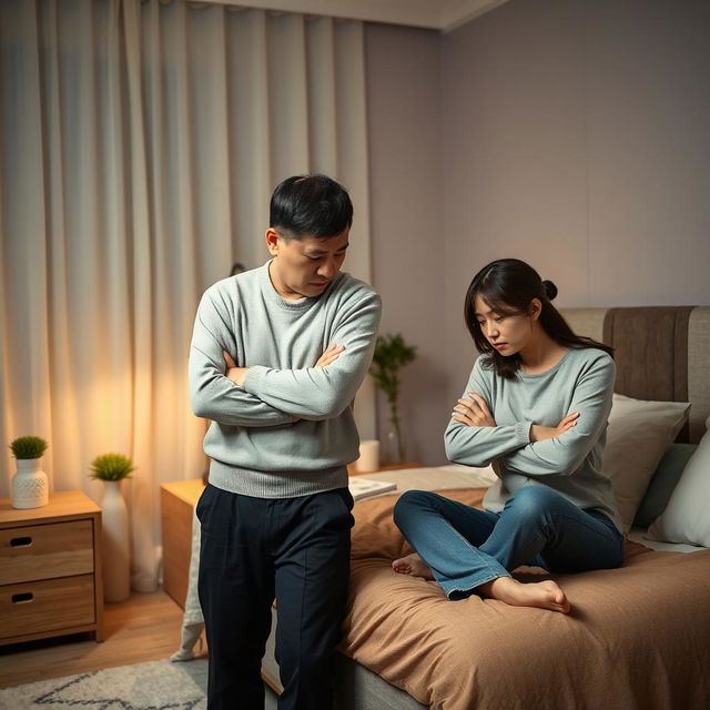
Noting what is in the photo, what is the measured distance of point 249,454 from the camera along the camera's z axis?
200 centimetres

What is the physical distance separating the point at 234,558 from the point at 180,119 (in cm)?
232

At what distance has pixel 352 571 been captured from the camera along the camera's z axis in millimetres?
2234

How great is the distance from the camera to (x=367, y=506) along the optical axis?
2.72 meters

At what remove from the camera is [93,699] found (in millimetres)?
2701

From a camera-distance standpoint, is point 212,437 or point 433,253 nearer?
point 212,437

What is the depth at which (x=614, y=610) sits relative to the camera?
187 centimetres

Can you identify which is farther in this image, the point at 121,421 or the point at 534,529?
the point at 121,421

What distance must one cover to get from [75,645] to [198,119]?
2.15 m

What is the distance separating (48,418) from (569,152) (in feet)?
7.55

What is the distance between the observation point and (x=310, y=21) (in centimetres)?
406

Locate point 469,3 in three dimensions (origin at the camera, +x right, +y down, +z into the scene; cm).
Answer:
(51, -155, 400)

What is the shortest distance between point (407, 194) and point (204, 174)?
986 millimetres

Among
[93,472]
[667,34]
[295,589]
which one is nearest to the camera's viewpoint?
[295,589]

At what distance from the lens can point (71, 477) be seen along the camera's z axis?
3.67 meters

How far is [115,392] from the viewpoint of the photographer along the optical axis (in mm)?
3709

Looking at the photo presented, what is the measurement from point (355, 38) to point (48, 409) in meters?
2.12

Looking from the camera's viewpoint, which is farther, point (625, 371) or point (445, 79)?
point (445, 79)

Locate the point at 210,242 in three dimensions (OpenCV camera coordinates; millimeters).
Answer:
(-622, -484, 3879)

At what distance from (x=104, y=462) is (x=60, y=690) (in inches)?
39.1

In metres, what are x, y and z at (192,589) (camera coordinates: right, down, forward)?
(-0.51, 0.74, 2.86)

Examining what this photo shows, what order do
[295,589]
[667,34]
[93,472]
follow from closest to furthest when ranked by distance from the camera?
[295,589] < [667,34] < [93,472]

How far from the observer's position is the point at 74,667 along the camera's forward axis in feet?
9.80
